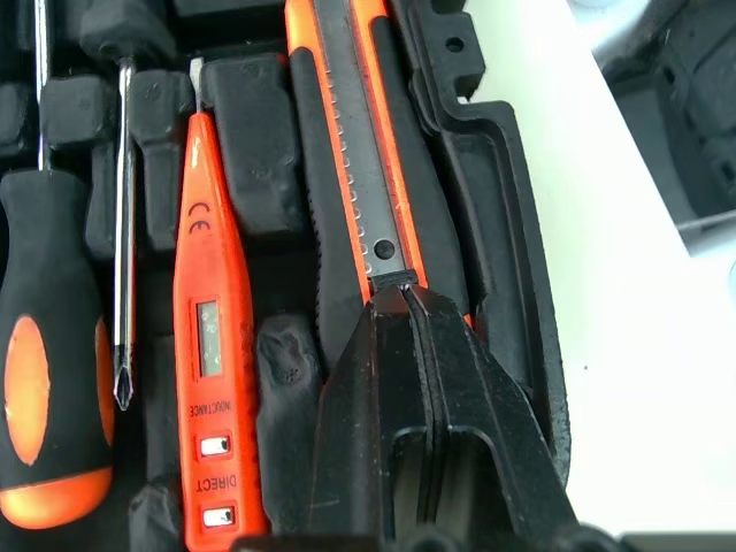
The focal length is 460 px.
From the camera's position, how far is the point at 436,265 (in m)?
0.105

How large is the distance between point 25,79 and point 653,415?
0.189 meters

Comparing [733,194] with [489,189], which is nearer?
[489,189]

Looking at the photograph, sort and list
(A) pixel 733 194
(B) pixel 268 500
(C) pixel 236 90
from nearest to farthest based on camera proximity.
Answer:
(B) pixel 268 500 → (C) pixel 236 90 → (A) pixel 733 194

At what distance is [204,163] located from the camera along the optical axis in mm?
110

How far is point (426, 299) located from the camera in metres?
0.093

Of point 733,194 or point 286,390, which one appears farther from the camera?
point 733,194

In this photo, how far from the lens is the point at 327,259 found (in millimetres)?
105

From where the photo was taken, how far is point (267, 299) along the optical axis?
114 mm

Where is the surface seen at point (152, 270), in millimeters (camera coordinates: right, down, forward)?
(-54, -2, 113)

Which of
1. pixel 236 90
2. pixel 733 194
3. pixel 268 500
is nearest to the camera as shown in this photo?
pixel 268 500

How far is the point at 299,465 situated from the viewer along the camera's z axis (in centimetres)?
9.0

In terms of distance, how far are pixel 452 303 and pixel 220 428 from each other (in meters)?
0.054

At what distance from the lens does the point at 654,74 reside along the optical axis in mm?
309

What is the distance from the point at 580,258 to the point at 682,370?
0.124 ft

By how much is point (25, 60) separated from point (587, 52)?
0.166 metres

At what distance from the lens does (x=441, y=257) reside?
10.5cm

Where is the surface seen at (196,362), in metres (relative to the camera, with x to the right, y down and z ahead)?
(-0.036, 0.018, 0.096)

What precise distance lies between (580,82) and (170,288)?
132 mm

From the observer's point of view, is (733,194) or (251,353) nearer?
(251,353)

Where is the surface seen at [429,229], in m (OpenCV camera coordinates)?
(0.014, -0.011, 0.107)

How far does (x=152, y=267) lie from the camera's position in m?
0.113

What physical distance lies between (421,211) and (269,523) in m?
0.075
